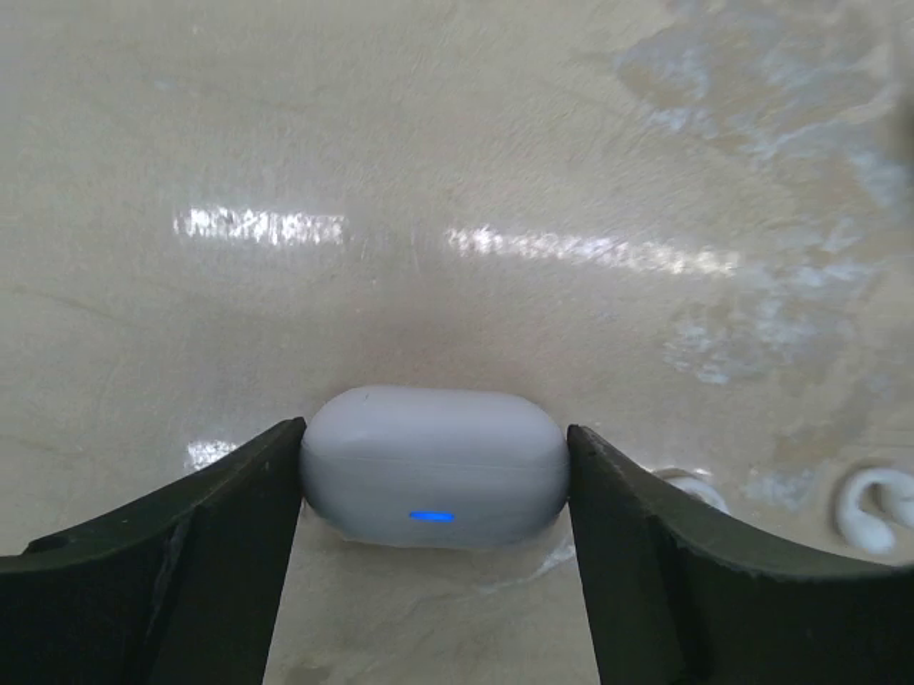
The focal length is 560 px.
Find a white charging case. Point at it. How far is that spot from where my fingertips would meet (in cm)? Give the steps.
Where the fingertips would meet: pixel (435, 439), depth ≈ 14.8 cm
White charging case: pixel (407, 467), depth ≈ 12.6 cm
Ahead = object depth - fingertip depth = 12.6 - 14.8 = -2.2 cm
Right of the fingertips ≈ -0.5 cm
Down from the fingertips ≈ 0.3 cm
Distance = sqrt(ahead^2 + right^2 + down^2) = sqrt((-2.2)^2 + (-0.5)^2 + 0.3^2) = 2.3 cm
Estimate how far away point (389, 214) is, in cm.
16.5
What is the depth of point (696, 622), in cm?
6.7
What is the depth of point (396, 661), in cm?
17.3
